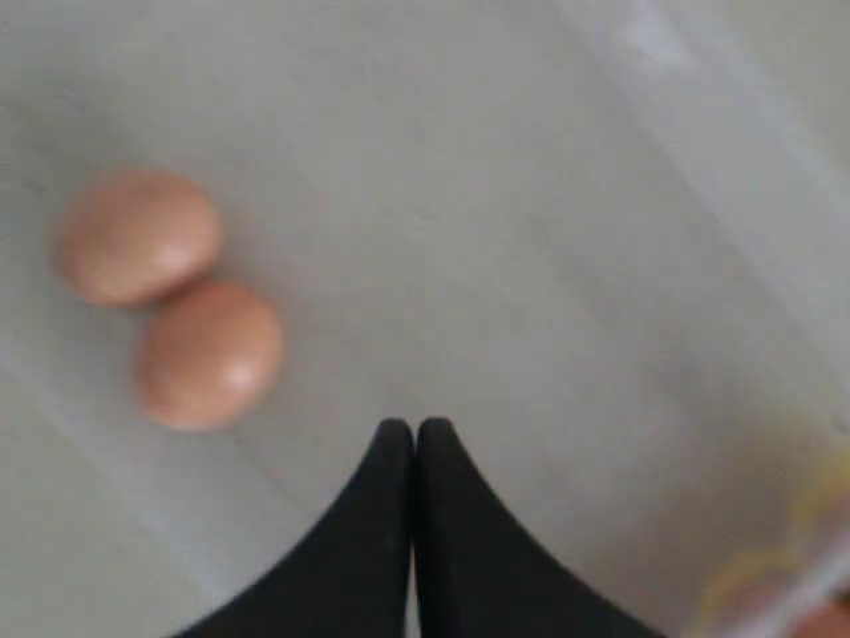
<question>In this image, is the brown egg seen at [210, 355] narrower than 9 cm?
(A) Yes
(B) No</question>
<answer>(A)</answer>
